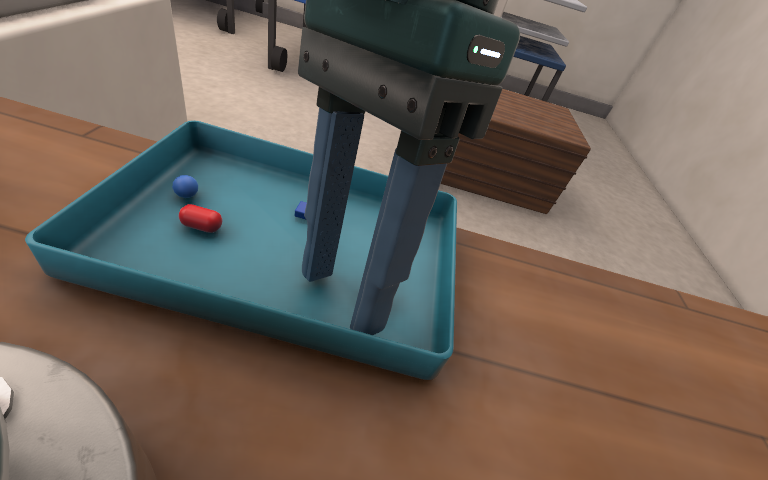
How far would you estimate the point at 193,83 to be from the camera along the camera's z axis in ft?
6.973

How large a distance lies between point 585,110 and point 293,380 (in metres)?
3.937

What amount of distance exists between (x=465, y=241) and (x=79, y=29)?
1.076 metres

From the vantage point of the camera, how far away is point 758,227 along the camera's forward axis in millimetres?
1759

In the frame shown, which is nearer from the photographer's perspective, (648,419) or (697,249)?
(648,419)

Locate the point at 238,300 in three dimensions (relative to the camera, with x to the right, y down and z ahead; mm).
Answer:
(-71, 30, 180)

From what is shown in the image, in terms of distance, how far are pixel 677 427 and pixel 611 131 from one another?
3638mm

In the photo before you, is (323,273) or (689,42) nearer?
(323,273)

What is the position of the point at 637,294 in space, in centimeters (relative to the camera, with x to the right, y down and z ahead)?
(20.5, 4.4, 29.7)

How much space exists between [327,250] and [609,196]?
251.8 cm

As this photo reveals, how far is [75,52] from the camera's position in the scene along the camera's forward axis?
0.862 meters

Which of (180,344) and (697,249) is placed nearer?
(180,344)

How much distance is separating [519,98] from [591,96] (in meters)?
1.860

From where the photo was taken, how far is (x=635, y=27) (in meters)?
2.952

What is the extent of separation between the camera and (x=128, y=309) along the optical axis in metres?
0.192

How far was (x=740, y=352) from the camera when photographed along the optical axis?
27.4 centimetres

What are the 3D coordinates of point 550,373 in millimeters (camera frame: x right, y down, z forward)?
(101, 81, 222)

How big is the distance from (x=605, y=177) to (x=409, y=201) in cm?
277.6

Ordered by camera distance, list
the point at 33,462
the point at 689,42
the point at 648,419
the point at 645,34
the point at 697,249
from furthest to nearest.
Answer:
the point at 645,34, the point at 689,42, the point at 697,249, the point at 648,419, the point at 33,462

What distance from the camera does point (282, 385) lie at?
0.596 feet

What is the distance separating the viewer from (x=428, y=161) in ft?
0.448

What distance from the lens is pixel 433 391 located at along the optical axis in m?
0.197

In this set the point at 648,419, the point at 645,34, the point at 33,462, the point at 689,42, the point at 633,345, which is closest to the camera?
the point at 33,462
